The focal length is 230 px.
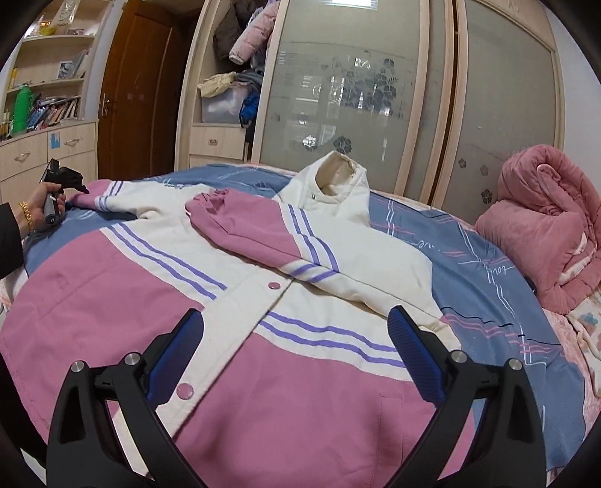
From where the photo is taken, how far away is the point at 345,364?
187mm

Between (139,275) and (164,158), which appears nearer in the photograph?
(139,275)

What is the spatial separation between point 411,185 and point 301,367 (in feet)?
3.765

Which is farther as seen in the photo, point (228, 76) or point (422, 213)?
point (228, 76)

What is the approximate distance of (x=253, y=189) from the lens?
61.3 cm

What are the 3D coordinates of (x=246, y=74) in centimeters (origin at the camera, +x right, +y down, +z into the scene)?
(-30.9, -103.9, 110.8)

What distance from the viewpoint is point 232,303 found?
0.241 m

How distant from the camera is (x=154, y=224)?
329 millimetres

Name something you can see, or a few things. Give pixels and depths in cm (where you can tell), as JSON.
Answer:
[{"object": "rolled pink quilt", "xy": [545, 232]}, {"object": "blue bed sheet", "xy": [481, 270], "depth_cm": 46.8}]

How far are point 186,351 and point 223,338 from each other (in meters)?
0.119

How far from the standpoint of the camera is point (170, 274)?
0.821 ft

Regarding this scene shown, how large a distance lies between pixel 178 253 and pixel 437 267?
0.505 metres

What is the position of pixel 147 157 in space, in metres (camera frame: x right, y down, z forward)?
(-1.510, -0.885, 1.856)

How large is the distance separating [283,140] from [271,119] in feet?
0.449

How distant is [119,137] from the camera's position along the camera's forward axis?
140.5cm

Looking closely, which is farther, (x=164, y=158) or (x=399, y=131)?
(x=164, y=158)

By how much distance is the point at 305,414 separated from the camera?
0.143 m

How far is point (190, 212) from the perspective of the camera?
0.379 metres
